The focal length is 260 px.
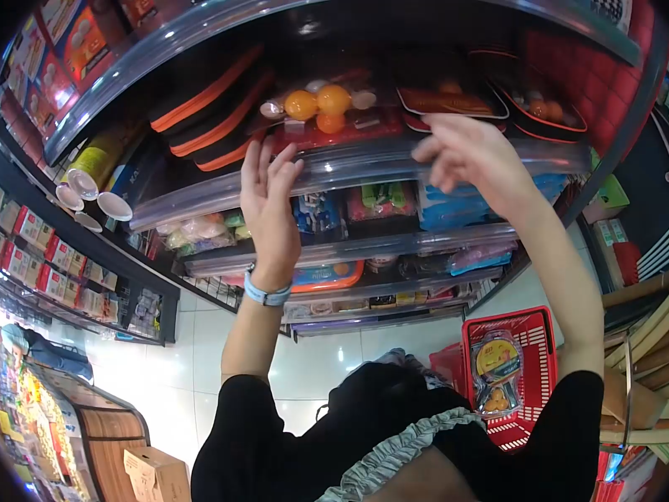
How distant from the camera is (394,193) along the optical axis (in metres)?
0.501

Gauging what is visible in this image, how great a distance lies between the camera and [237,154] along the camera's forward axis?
329 millimetres

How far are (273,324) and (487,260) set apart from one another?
0.647 metres

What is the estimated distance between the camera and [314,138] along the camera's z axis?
33.7cm

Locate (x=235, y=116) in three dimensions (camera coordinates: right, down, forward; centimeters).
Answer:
(-13.2, -17.6, 28.6)

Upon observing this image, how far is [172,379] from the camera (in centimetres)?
143.9

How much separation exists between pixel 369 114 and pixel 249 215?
211mm

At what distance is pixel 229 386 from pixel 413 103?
461mm

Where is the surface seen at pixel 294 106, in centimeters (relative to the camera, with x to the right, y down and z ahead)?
(-5.1, -17.7, 27.6)

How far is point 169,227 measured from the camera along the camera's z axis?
1.644 feet

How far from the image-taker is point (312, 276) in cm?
70.6

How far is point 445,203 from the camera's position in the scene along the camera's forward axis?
0.434 meters

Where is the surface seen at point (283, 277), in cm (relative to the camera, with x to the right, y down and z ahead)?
(-5.8, 3.0, 28.6)

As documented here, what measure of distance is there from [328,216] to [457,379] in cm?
80.7

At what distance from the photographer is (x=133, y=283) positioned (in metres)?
1.304

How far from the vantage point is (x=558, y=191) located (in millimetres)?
373
